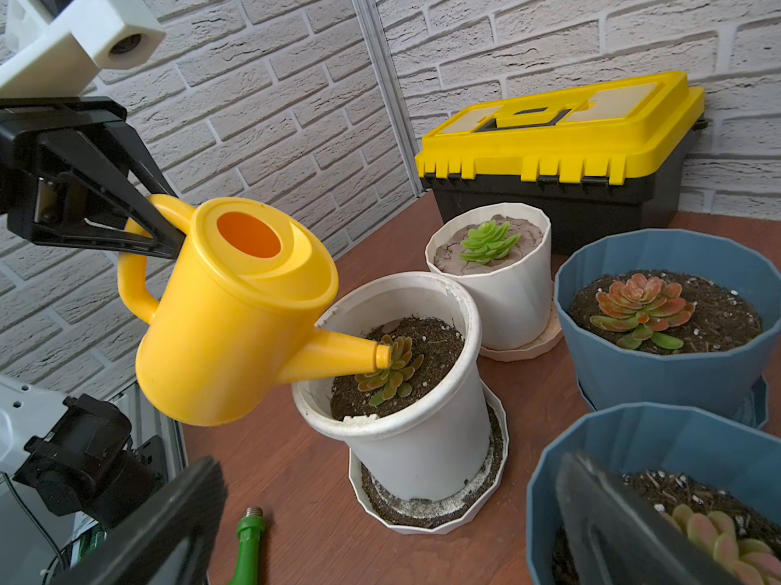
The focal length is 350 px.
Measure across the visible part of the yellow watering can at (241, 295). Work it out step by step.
Real size ≈ 11.3 cm
Edges: (207, 201), (273, 385)
Size in the image = √((273 - 207)² + (385 - 201)²) = 195 px
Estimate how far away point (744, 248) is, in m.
0.25
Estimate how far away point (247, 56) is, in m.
0.68
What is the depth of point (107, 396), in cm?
66.7
